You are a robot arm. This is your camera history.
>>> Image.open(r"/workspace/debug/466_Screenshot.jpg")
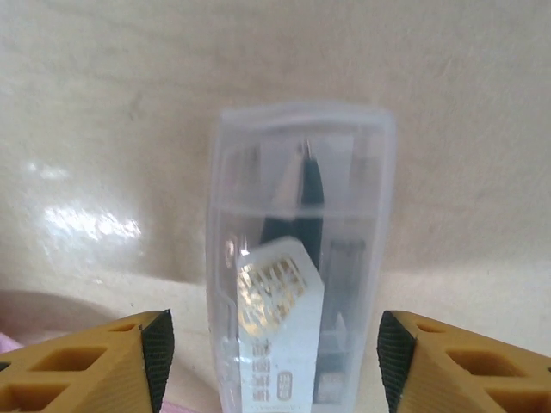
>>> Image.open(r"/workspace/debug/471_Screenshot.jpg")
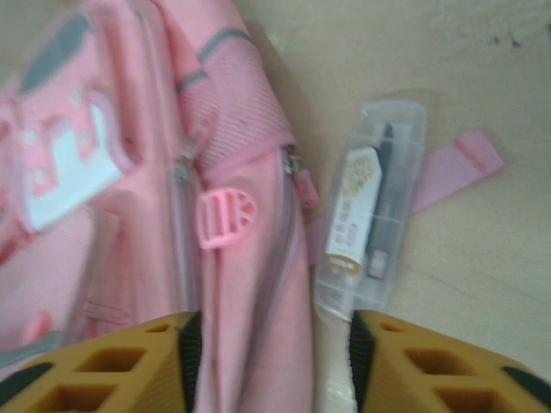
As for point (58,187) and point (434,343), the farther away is point (58,187).
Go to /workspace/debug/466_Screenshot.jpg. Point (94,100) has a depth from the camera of 8.1 cm.
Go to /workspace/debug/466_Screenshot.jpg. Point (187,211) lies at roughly 9.5 cm from the camera.
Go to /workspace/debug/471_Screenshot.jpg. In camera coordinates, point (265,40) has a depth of 26.3 cm.
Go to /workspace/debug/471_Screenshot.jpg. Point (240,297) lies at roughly 19.1 cm from the camera.
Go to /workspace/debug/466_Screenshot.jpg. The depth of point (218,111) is 8.3 cm.
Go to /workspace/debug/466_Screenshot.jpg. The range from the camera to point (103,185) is 9.1 cm.
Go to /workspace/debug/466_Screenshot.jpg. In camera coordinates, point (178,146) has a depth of 8.7 cm.
